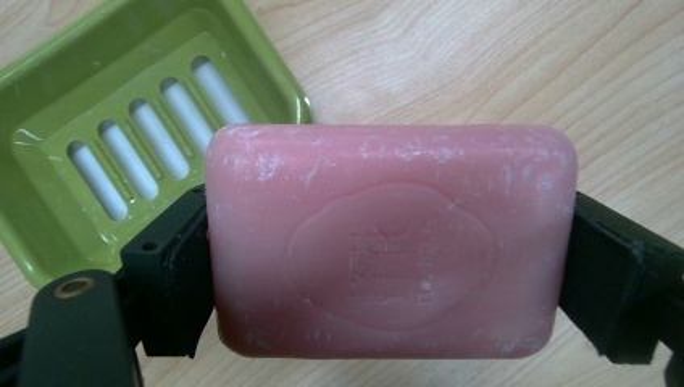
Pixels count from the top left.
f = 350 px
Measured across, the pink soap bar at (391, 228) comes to 5 cm.
